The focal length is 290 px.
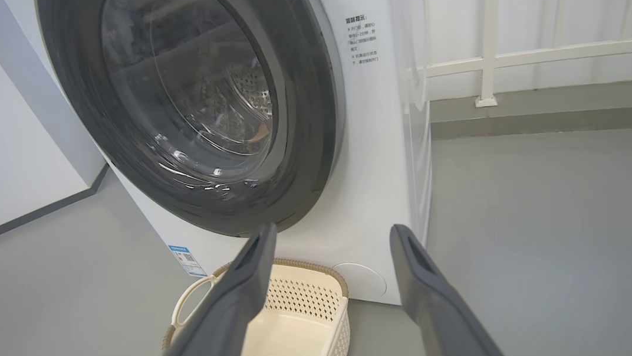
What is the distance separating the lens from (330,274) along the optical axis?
46.9 cm

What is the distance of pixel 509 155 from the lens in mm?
853

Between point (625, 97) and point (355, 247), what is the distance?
1.03 metres

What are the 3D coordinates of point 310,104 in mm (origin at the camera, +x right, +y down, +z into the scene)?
(-5, -77, 306)

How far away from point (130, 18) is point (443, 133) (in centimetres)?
87.8

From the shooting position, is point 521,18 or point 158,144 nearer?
point 158,144

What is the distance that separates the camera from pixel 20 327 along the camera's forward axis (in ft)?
2.49

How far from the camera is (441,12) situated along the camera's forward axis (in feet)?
2.92

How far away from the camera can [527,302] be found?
0.46m

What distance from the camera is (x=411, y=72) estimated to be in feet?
1.20

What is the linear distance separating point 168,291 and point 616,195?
109.0cm

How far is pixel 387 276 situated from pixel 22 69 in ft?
5.77

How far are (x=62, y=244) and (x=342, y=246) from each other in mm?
1212

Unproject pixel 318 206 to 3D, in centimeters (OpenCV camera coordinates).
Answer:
(0.3, 4.4, 43.8)

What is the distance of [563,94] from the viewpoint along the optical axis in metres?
0.92

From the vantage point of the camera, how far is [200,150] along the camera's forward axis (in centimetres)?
51.8

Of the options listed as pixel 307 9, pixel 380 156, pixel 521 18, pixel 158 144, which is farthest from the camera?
pixel 521 18

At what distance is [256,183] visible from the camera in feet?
1.39

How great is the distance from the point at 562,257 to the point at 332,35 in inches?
22.82

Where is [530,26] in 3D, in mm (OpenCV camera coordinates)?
(657, -464, 854)

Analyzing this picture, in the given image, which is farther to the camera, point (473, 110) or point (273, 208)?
point (473, 110)

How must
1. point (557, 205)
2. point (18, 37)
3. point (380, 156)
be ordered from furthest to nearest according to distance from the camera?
1. point (18, 37)
2. point (557, 205)
3. point (380, 156)

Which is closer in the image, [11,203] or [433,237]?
[433,237]
